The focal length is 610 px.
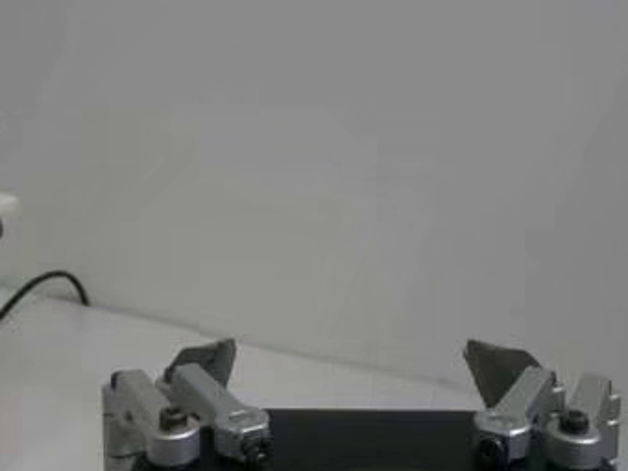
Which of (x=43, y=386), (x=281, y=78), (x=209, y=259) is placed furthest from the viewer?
(x=209, y=259)

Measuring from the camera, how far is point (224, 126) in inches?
22.73

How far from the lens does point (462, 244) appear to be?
1.768ft

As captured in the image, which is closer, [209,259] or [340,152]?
[340,152]

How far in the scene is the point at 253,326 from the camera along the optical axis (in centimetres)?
61.6

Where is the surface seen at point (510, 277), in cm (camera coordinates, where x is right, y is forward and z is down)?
(17.2, 53.4, 3.7)

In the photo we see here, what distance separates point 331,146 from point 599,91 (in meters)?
0.226

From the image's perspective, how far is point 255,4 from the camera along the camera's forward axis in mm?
542

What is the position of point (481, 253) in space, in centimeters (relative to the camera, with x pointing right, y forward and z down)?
(14.7, 53.7, 1.6)

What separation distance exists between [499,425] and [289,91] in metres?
0.440

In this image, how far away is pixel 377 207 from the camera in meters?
0.553

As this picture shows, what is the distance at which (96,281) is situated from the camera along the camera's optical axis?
0.660 m

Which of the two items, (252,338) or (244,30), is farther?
(252,338)

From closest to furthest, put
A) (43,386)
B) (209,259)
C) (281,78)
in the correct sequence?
(43,386) → (281,78) → (209,259)

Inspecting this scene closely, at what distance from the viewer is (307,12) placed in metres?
0.530

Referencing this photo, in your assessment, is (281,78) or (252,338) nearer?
(281,78)

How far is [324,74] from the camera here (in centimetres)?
53.9

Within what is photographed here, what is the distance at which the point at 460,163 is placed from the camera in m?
0.523

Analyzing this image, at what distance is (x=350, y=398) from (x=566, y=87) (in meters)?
0.313

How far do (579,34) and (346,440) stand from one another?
429 mm

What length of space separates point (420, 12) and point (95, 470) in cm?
42.1

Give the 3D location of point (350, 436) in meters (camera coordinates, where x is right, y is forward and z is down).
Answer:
(0.009, 0.160, 0.052)

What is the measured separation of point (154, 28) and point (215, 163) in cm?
14.0
